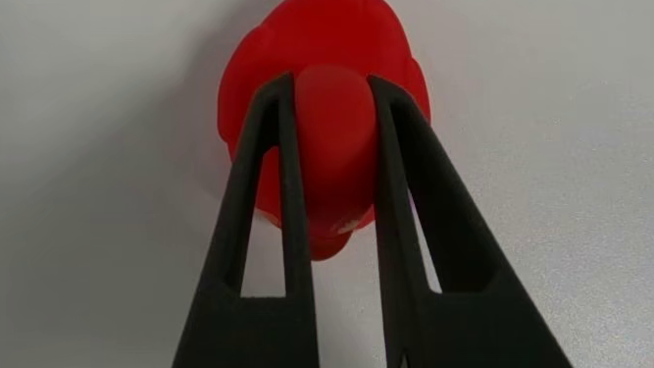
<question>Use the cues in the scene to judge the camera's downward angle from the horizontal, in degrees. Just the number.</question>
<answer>82</answer>
